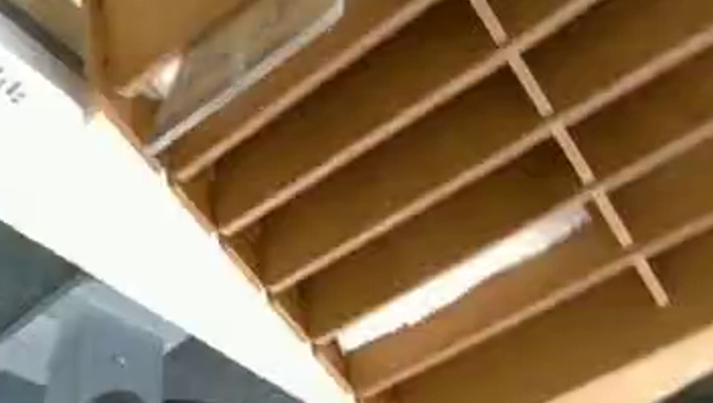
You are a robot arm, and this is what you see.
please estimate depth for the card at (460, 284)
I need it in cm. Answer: I'd say 30.0 centimeters.
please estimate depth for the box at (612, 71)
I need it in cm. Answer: I'd say 26.1 centimeters.
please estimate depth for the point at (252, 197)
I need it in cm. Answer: I'd say 27.3 centimeters.
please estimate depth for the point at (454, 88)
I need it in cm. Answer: I'd say 25.7 centimeters.
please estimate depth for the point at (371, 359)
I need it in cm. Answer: I'd say 30.7 centimeters.
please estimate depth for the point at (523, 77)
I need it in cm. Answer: I'd say 25.8 centimeters.
